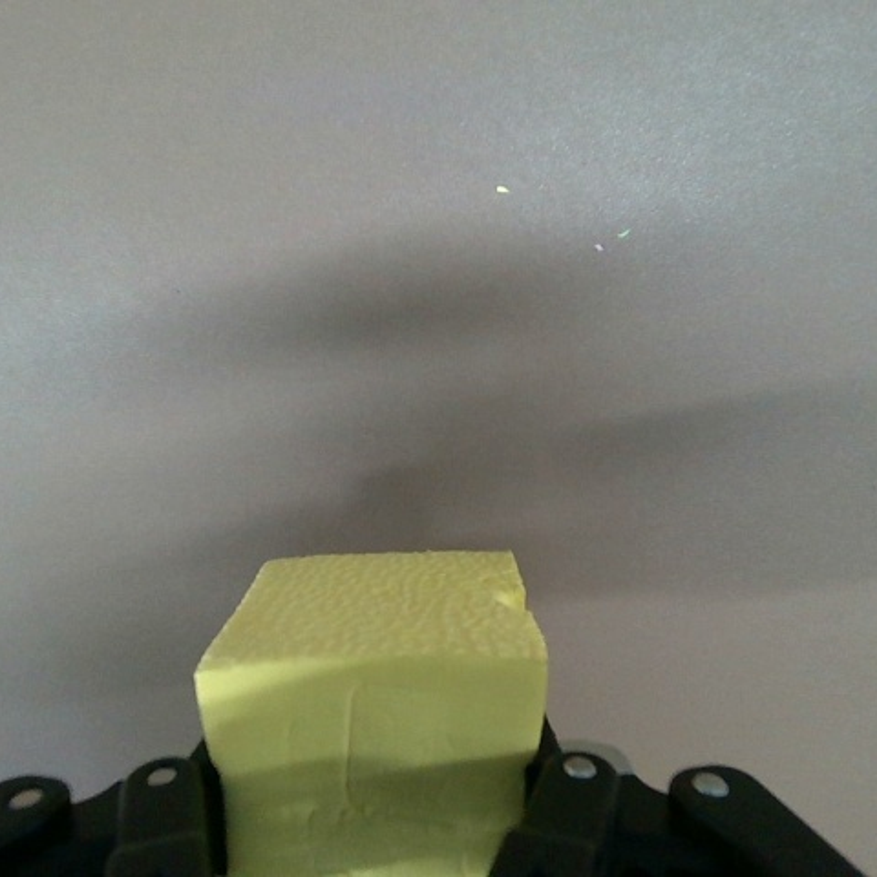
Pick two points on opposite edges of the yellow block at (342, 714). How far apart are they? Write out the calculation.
True span ~ 5.6 cm
Edges: (201, 714), (543, 714)
Apparent span = 543 - 201 = 342 px
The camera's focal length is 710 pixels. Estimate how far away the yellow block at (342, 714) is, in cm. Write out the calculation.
Depth = focal length * true span / apparent span = 710 * 5.6 / 342 = 11.6 cm
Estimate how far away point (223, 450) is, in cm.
26.5
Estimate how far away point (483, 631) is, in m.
0.12
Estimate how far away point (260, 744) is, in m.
0.12
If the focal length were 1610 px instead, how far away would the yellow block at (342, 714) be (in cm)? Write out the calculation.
Depth = focal length * true span / apparent span = 1610 * 5.6 / 342 = 26.4 cm
